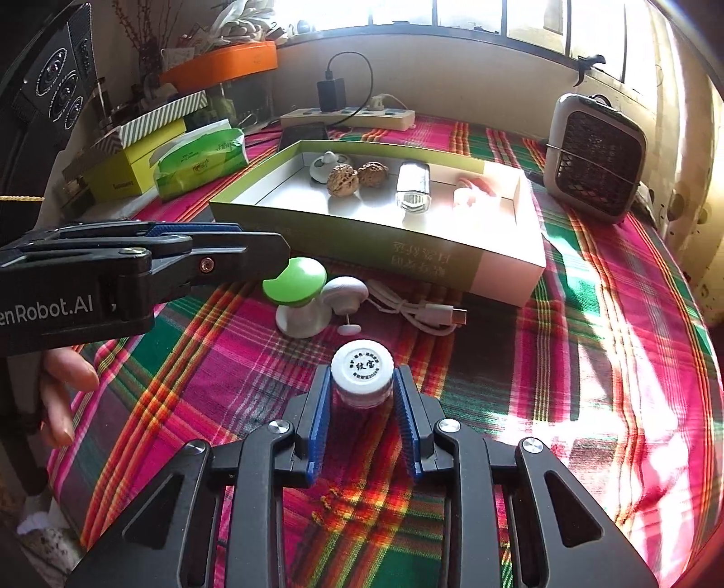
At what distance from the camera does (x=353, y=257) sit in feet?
0.578

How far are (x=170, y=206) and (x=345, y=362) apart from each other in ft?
1.066

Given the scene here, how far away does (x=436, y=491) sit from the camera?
0.310 feet

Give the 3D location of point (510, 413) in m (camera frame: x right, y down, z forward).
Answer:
(0.073, 0.054, 0.114)

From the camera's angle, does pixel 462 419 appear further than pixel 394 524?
Yes

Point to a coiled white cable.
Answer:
[421,312]

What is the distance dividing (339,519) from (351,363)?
6.9cm

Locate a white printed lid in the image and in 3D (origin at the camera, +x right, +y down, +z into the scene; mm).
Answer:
(362, 367), at (1, 26, 114)

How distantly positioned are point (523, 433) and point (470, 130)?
0.502 metres

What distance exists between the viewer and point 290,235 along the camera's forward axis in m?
0.183

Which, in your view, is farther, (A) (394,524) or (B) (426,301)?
(B) (426,301)

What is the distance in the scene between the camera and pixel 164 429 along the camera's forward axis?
0.371ft

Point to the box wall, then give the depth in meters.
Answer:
[362, 235], 0.160 meters

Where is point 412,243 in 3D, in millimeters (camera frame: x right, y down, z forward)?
(29, -34, 150)

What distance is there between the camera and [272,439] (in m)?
0.071

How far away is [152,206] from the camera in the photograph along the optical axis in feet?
0.960

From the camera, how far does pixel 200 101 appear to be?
1.178 ft

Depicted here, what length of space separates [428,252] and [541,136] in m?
0.531

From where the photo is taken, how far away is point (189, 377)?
0.438ft

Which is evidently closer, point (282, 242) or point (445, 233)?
point (282, 242)
